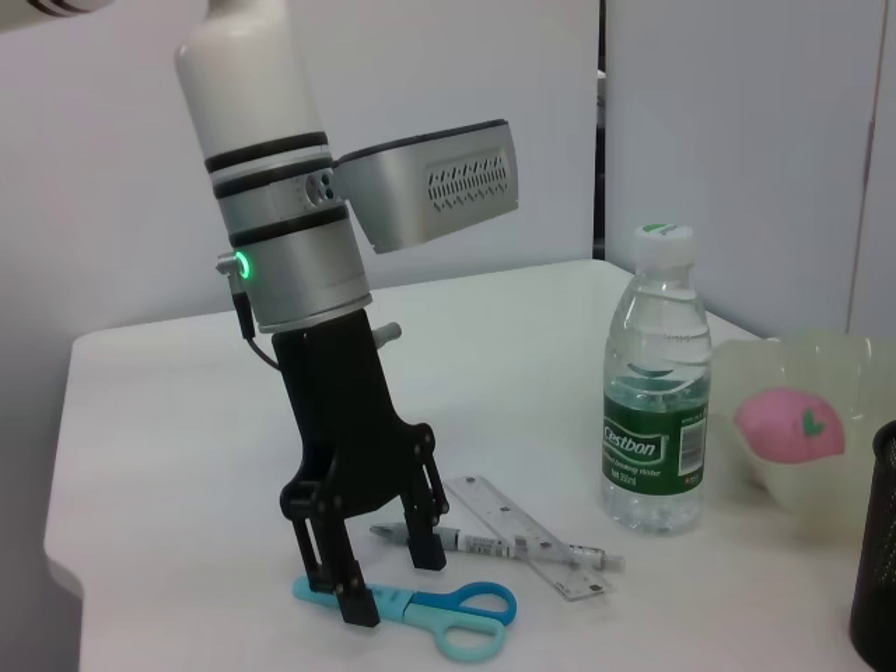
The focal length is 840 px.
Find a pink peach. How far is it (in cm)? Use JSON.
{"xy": [791, 424], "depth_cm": 51.7}
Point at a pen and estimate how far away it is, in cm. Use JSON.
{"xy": [485, 545], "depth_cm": 48.7}
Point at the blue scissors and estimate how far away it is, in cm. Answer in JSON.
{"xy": [448, 611], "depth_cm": 43.6}
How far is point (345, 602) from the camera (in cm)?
41.4
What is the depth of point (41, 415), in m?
0.885
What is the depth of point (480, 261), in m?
1.019
